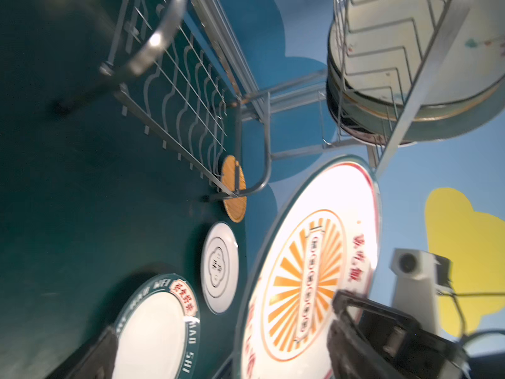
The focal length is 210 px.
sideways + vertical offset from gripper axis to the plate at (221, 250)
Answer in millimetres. 3 mm to the right / 238 mm down.
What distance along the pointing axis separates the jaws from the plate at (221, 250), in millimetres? 370 mm.
